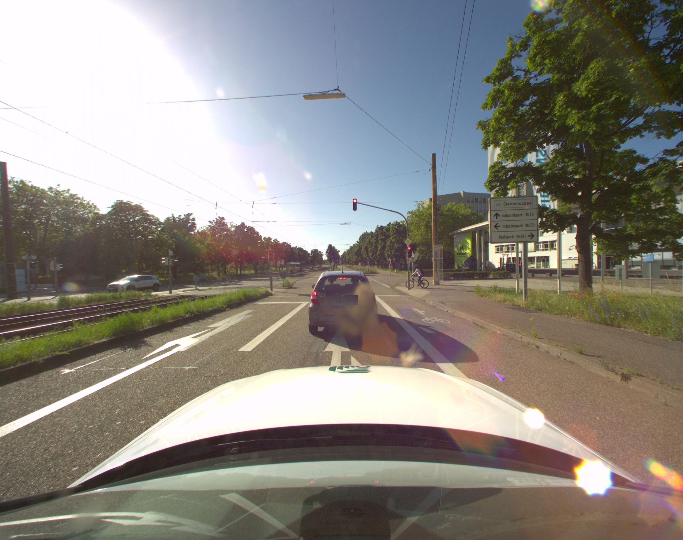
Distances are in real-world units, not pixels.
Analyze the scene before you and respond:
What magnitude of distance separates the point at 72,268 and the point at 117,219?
1187 cm

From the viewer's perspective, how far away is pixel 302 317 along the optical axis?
326 inches

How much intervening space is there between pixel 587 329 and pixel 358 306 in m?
5.29

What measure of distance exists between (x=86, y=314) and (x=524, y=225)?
1771 cm

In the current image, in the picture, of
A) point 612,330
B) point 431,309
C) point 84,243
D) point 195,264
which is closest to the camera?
point 612,330

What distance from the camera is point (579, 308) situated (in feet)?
24.4

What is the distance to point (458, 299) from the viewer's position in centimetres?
1164

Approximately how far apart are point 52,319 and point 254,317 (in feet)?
24.1

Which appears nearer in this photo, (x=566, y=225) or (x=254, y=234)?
(x=566, y=225)

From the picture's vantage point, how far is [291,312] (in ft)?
30.5

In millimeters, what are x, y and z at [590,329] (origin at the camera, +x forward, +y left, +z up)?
(5845, -5593, -1380)

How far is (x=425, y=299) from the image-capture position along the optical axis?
1247 centimetres

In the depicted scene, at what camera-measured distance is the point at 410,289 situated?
19.2 meters

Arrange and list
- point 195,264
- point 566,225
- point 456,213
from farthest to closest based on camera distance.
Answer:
point 195,264 > point 456,213 > point 566,225

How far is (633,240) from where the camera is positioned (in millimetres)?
10456

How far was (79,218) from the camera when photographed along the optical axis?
4363 cm

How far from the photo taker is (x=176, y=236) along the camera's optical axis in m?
40.5

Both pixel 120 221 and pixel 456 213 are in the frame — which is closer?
pixel 120 221

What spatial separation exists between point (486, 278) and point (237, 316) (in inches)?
1228

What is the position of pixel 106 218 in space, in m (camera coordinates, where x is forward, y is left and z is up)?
(38.09, 35.70, 7.33)

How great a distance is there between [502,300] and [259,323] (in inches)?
388

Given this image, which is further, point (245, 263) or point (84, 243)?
point (245, 263)

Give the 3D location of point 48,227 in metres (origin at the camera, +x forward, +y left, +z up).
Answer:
(39.46, 45.98, 6.28)
